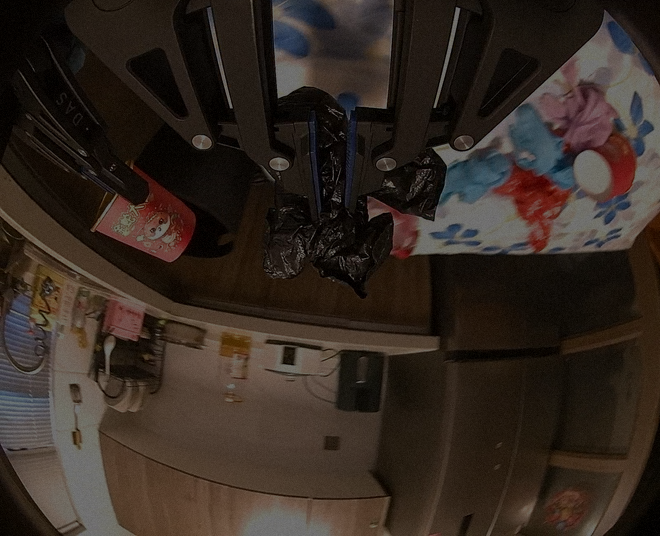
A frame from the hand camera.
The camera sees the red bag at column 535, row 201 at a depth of 20.1 cm.
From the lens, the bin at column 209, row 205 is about 27.1 cm away.
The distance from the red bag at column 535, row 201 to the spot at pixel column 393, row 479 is 124.7 cm.
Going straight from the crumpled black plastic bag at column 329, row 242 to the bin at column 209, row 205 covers 21.7 cm.
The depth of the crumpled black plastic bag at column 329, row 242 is 12.6 cm.
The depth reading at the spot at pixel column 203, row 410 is 113.1 cm.
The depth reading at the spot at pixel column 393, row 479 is 86.5 cm.
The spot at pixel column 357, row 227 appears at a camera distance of 12.1 cm.
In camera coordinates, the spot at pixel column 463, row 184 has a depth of 23.4 cm.
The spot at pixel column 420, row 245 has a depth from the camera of 46.7 cm.
